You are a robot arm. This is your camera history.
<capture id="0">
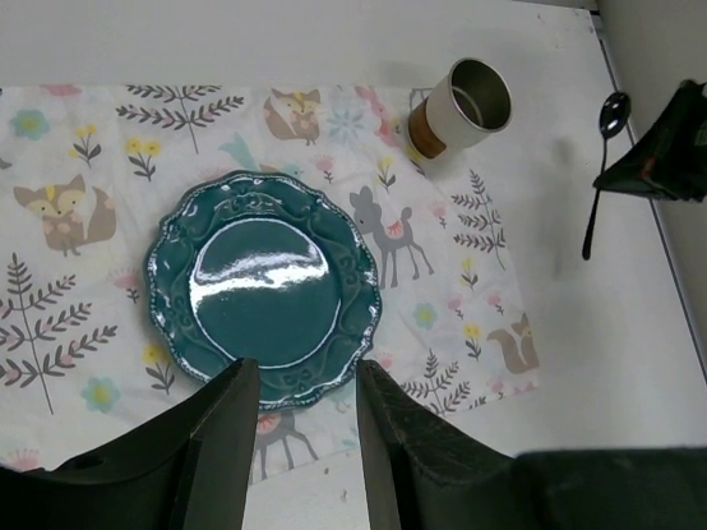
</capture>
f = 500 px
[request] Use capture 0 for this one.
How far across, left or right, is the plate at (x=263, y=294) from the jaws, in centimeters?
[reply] Left by 5cm
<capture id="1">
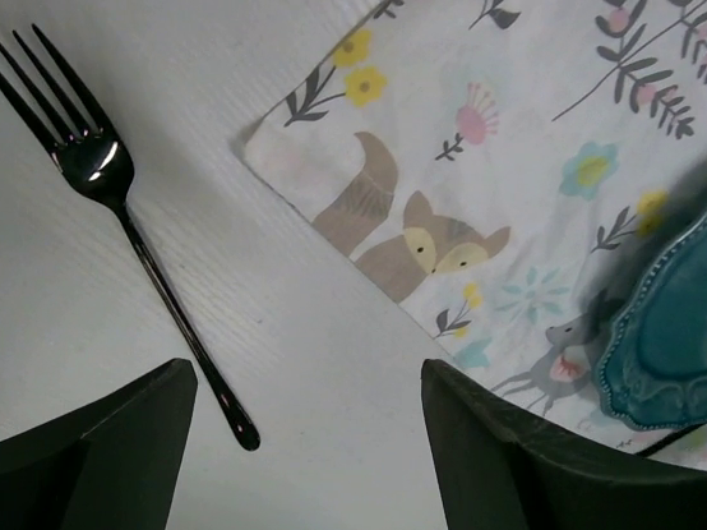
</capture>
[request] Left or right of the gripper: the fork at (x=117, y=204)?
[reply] Left
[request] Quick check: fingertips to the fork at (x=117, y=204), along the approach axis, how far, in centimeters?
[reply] 6cm
